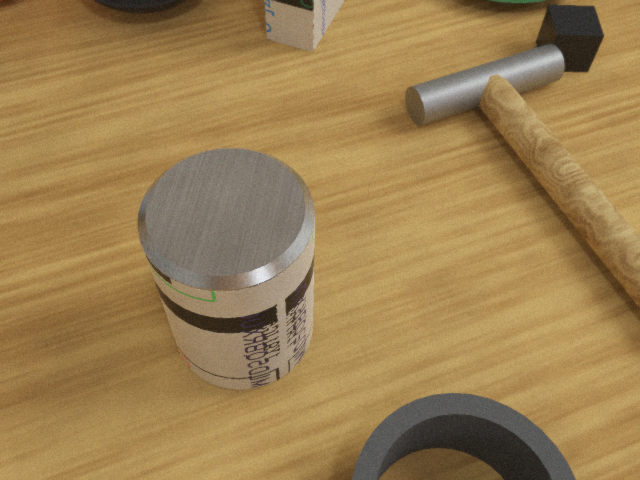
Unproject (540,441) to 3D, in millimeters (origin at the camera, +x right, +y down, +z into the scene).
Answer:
(95, 86, 292)

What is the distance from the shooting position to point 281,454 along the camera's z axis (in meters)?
0.334

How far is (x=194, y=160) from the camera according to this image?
0.971ft

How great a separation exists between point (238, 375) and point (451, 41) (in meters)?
0.312

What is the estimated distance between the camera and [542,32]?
1.630ft

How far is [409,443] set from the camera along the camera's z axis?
317 mm

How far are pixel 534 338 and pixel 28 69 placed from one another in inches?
15.23

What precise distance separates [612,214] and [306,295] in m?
0.195

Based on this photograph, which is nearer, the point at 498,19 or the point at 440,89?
the point at 440,89

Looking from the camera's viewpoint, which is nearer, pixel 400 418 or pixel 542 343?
pixel 400 418

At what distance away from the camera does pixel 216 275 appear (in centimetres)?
26.3

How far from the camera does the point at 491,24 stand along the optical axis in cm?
52.3

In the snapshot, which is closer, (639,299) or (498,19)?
(639,299)

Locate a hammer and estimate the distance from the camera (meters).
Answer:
(536, 147), 0.421 meters

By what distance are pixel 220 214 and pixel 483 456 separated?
0.174m

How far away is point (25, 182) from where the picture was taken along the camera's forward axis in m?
0.427

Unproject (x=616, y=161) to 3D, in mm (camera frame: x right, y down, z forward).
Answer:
(195, -52, 446)

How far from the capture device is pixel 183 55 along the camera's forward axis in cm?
49.6
